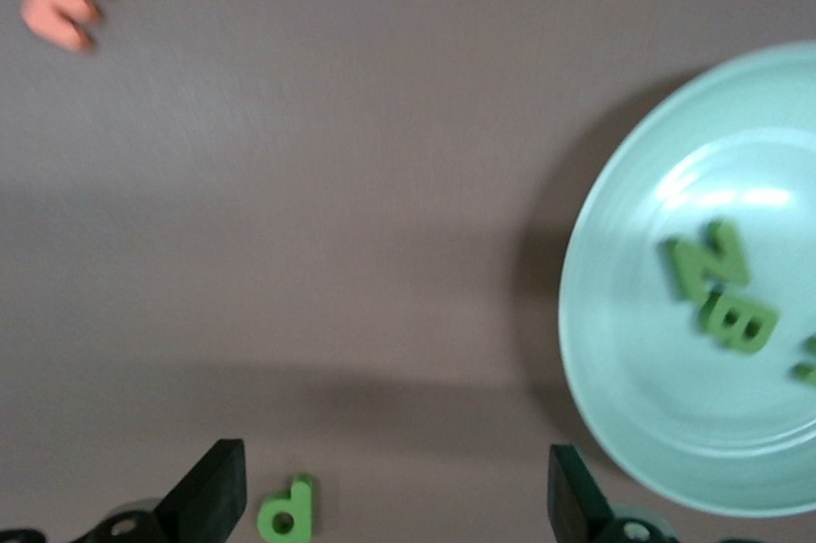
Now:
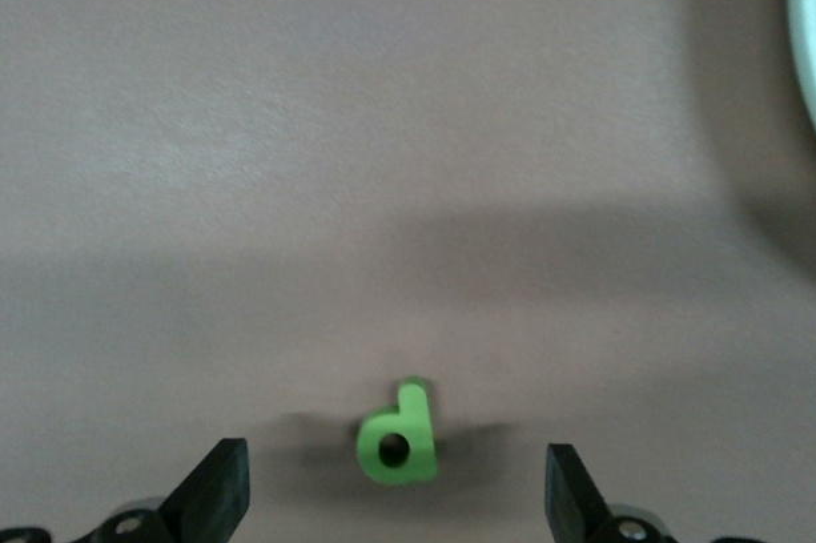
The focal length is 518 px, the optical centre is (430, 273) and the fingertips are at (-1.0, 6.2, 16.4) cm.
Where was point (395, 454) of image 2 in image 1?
[284, 526]
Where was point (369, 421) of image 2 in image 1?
[268, 502]
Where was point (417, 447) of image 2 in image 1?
[299, 523]
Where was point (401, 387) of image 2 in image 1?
[294, 482]
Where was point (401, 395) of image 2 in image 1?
[293, 488]
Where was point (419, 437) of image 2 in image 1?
[302, 516]
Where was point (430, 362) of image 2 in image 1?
[318, 465]
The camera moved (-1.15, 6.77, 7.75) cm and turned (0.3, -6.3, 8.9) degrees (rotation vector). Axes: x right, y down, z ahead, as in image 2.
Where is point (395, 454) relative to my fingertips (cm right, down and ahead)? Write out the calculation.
In image 1: (284, 526)
Lens distortion: small
With the camera's turn undone = (284, 526) rotated by (-0.3, 6.3, -8.9) degrees = (383, 539)
Parallax in y = 539 - 454 = 85 px
Pixels from centre = 539 - 273 = 266 px
Depth = (focal length · move down - pixels from centre · move ahead) / parallax = (518 · 6.77 - 266 · 7.75) / 85 = (3506.86 - 2061.5) / 85 = 1445.36 / 85 = 17.0 cm
Right of the camera = (x - centre x) · depth / focal length = (395 - 430) · 17.0 / 518 = -1.1 cm
Down from the camera = (y - centre y) · depth / focal length = (454 - 273) · 17.0 / 518 = 5.9 cm
Offset = (right, down, depth) - fingertips = (-1.1, 5.9, 17.0) - (-1.0, 6.2, 16.4) = (-0.1, -0.3, 0.6) cm
Is that point where the fingertips would close? maybe
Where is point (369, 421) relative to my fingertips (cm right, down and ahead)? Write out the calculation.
In image 1: (268, 502)
Lens distortion: small
With the camera's turn undone = (268, 502) rotated by (-0.3, 6.3, -8.9) degrees = (364, 517)
Parallax in y = 517 - 421 = 96 px
Pixels from centre = 517 - 273 = 244 px
Depth = (focal length · move down - pixels from centre · move ahead) / parallax = (518 · 6.77 - 244 · 7.75) / 96 = (3506.86 - 1891) / 96 = 1615.86 / 96 = 16.8 cm
Right of the camera = (x - centre x) · depth / focal length = (369 - 430) · 16.8 / 518 = -2.0 cm
Down from the camera = (y - centre y) · depth / focal length = (421 - 273) · 16.8 / 518 = 4.8 cm
Offset = (right, down, depth) - fingertips = (-2.0, 4.8, 16.8) - (-1.0, 6.2, 16.4) = (-1.0, -1.4, 0.4) cm
Is that point where the fingertips would close? maybe
